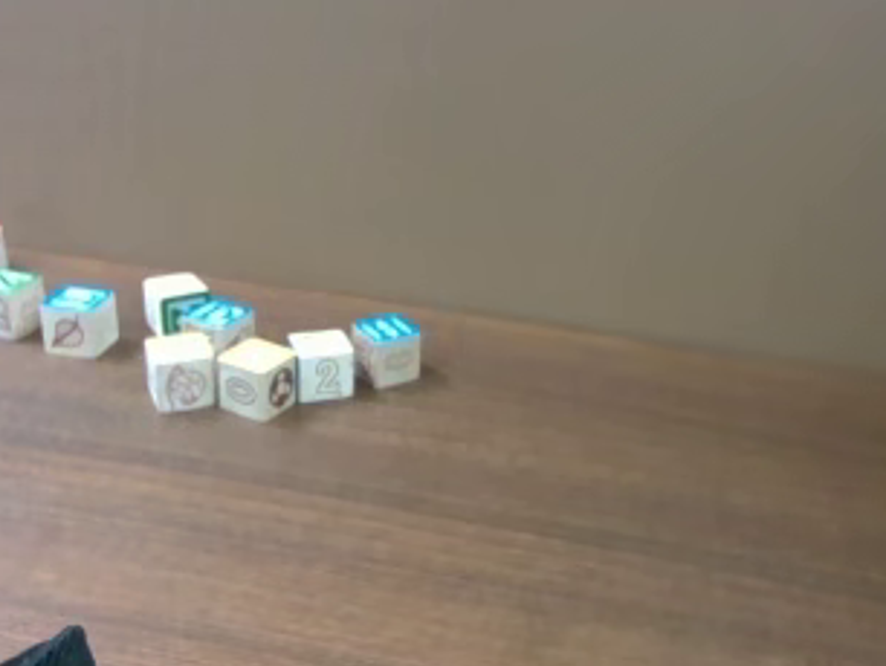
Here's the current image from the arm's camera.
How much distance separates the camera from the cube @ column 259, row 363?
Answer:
About 48.6 cm
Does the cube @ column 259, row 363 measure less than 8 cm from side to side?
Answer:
Yes
